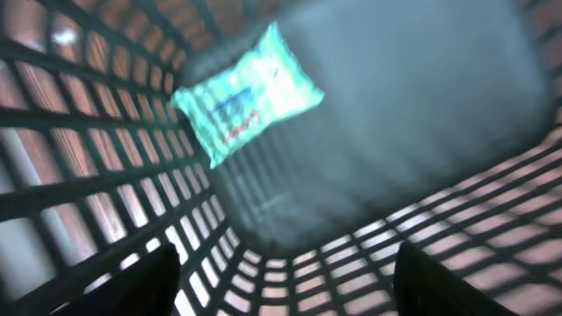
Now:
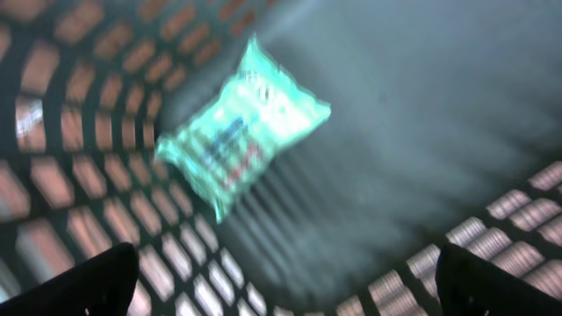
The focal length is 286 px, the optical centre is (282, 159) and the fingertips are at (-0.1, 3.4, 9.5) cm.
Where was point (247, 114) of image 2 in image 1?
[255, 86]
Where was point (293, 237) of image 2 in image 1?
[269, 194]
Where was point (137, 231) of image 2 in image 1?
[141, 158]
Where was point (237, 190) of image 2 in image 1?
[233, 146]
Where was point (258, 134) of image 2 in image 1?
[261, 104]
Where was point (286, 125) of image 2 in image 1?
[285, 102]
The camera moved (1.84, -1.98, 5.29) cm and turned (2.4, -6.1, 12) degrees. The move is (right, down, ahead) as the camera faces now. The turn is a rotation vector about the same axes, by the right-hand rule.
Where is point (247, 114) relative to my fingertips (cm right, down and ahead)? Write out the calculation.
Same point in image 1: (255, 86)
Lens distortion: small
Corrected for the turn = (255, 86) rotated by (-2.4, 6.1, -12) degrees = (272, 103)
Shift in x = 272 − 247 = 25 px
Pixels from centre = 272 − 282 = -10 px
Depth = (focal length × move right − pixels from centre × move ahead) / shift = (286 × 1.84 − (-10) × 5.29) / 25 = (526.24 − (-52.9)) / 25 = 579.14 / 25 = 23.2 cm
Right of the camera = (x − centre x) × depth / focal length = (247 − 282) × 23.2 / 286 = -2.8 cm
Down from the camera = (y − centre y) × depth / focal length = (114 − 159) × 23.2 / 286 = -3.7 cm
Offset = (right, down, depth) − fingertips = (-2.8, -3.7, 23.2) − (-0.1, 3.4, 9.5) = (-2.7, -7.1, 13.7) cm
Between the fingers? no
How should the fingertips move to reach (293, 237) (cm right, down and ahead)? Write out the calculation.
Same point in image 1: (269, 194)
Lens distortion: small
Corrected for the turn = (269, 194) rotated by (-2.4, 6.1, -12) degrees = (308, 205)
Shift in y = 205 − 237 = -32 px
Pixels from centre = 205 − 159 = 46 px
Depth = (focal length × move down − pixels from centre × move ahead) / shift = (286 × (-1.98) − 46 × 5.29) / (-32) = (-566.28 − 243.34) / (-32) = -809.62 / (-32) = 25.3 cm
Right of the camera = (x − centre x) × depth / focal length = (293 − 282) × 25.3 / 286 = 1.0 cm
Down from the camera = (y − centre y) × depth / focal length = (237 − 159) × 25.3 / 286 = 6.9 cm
Offset = (right, down, depth) − fingertips = (1.0, 6.9, 25.3) − (-0.1, 3.4, 9.5) = (1.1, 3.5, 15.8) cm
Between the fingers? no
